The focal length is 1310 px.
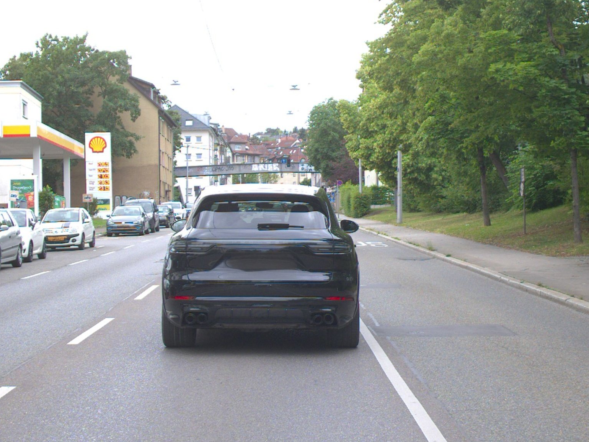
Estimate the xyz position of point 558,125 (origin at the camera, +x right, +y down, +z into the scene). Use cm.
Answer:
(707, -254, 3510)

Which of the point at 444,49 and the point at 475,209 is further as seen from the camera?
the point at 475,209

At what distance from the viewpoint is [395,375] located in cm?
1149

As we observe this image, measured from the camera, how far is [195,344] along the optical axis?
1278 cm

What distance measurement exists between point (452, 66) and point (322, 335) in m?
23.7

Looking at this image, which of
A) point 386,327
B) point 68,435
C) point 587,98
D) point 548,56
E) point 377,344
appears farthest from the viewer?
point 548,56

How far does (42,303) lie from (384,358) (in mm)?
8423

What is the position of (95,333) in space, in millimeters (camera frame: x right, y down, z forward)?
(-2247, 1258, 14811)

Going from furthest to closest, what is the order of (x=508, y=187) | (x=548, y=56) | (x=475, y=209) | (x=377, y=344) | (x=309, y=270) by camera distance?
1. (x=475, y=209)
2. (x=508, y=187)
3. (x=548, y=56)
4. (x=377, y=344)
5. (x=309, y=270)

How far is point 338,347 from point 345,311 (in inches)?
29.2

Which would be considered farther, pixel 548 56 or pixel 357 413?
pixel 548 56

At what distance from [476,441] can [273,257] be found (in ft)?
13.6

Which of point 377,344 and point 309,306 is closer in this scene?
point 309,306

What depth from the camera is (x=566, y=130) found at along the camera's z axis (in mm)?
35042

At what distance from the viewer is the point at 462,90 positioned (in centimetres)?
4208

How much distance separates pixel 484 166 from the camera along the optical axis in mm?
55401

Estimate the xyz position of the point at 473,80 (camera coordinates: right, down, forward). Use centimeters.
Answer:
(539, -421, 3952)

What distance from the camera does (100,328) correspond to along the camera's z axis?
15496mm

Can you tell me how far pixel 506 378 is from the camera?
1128 centimetres

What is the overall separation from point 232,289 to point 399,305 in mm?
7371

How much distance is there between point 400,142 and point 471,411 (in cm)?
5284

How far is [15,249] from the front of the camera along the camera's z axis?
102 ft

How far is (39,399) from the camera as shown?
390 inches
